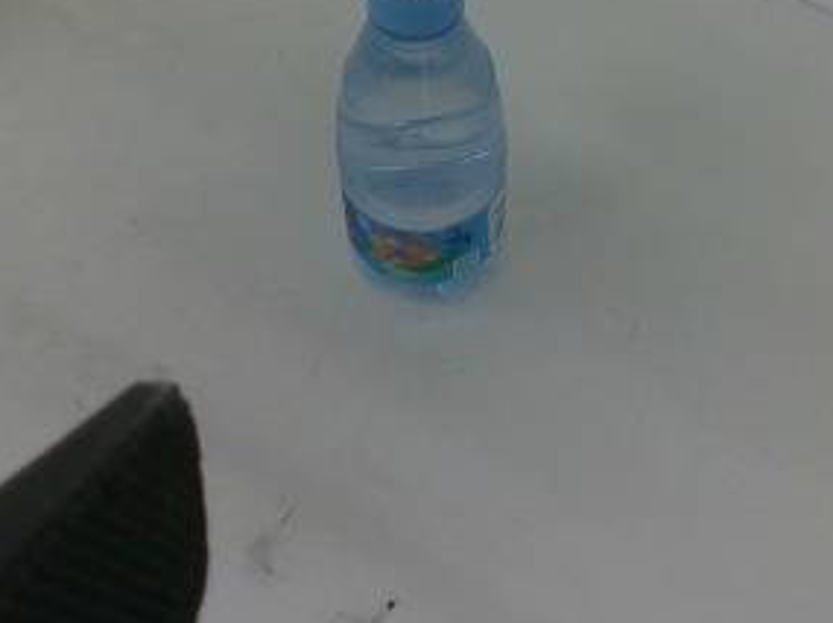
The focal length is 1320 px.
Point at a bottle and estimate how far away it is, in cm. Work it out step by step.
Position in the image: (422, 100)
Opposite edges: (337, 121), (501, 121)
Size in the image = 501 - 337 = 164 px
Actual size: about 6.0 cm
Distance from the camera = focal length * actual size / size in the image = 1320 * 6.0 / 164 = 48.3 cm
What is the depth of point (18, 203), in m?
0.576
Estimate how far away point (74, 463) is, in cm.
9.8
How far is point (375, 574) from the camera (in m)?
0.484
